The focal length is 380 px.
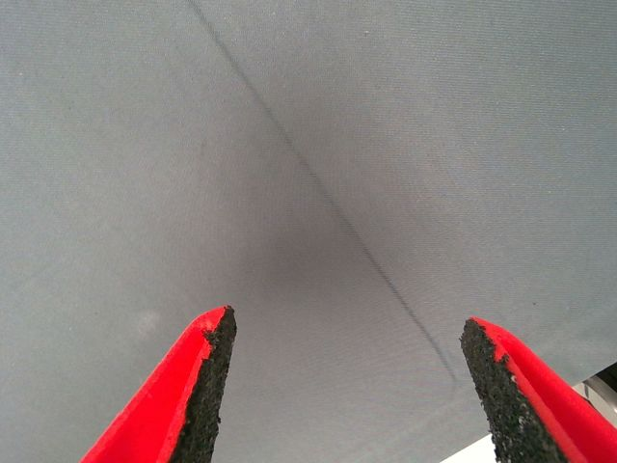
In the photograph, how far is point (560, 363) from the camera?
10.19 inches

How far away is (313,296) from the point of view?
8.56 inches

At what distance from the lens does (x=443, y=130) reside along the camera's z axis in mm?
195

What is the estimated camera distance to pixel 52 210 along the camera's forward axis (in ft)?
0.606

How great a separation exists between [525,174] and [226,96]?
0.166m

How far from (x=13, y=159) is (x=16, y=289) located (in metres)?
0.070

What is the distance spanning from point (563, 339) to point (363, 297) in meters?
0.147

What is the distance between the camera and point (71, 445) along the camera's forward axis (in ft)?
0.762

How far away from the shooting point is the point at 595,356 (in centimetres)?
26.1

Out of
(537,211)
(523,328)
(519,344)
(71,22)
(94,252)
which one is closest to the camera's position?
(519,344)

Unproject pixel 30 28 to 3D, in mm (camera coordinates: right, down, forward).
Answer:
(-122, -89, 159)

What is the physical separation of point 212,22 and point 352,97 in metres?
0.072

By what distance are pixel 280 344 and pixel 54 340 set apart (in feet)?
0.415

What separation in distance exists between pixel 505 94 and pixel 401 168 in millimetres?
65

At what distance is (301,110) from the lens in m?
0.182

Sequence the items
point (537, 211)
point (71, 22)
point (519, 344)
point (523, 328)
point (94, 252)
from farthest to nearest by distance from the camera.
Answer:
point (523, 328)
point (537, 211)
point (94, 252)
point (71, 22)
point (519, 344)

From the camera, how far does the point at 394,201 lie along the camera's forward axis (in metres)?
0.204

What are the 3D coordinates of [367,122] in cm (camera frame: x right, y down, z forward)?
(2.7, -5.7, 18.8)

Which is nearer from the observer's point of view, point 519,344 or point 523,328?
point 519,344

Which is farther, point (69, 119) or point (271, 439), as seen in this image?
point (271, 439)

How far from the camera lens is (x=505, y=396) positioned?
7.6cm

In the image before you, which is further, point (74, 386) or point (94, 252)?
point (74, 386)

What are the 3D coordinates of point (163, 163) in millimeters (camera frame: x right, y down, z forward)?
(-74, -35, 183)
